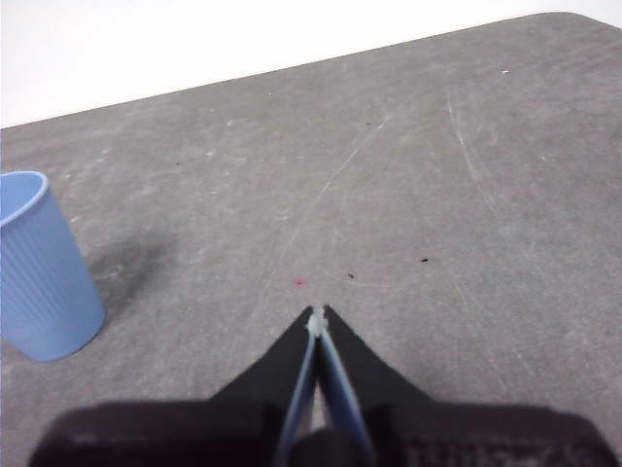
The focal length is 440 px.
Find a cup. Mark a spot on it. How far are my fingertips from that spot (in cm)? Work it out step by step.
Where the fingertips would meet: pixel (318, 316), depth ≈ 13.4 cm
Cup: pixel (39, 268), depth ≈ 25.4 cm
Forward = object depth − fingertip depth = 25.4 − 13.4 = 12.0 cm
Right of the fingertips ≈ -16.1 cm
Down from the fingertips ≈ -0.5 cm
Distance = √(forward² + right² + down²) = √(12.0² + (-16.1)² + (-0.5)²) = 20.1 cm
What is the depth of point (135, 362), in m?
0.276
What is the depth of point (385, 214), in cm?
34.8
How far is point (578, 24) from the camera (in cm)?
61.8
